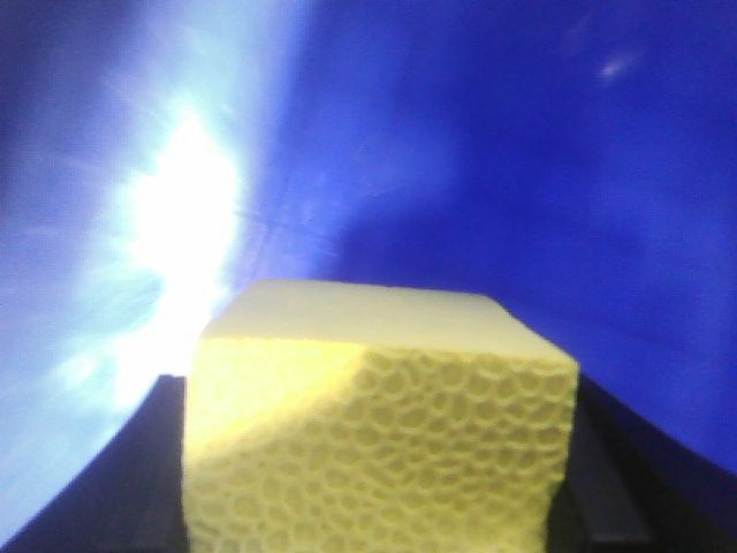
How far from the camera would you say the yellow foam block at column 380, row 427 is? It's roughly 84 millimetres from the lens.
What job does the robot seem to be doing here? Unclear from this view
Depth of point column 631, row 236 from the viewer? About 205 millimetres from the camera.
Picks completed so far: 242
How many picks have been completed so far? 242 picks
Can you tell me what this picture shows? It is a blurry close-up of a yellow, pebbly-textured blocky piece with dark areas on either side, in front of a shiny blue surface with a bright glare.
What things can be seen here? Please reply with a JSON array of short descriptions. ["yellow blocky piece with a pebbled texture", "shiny blue surface", "bright white glare", "dark areas beside the yellow piece"]
Estimate the camera's range to point column 546, row 288. 203 millimetres, roughly.
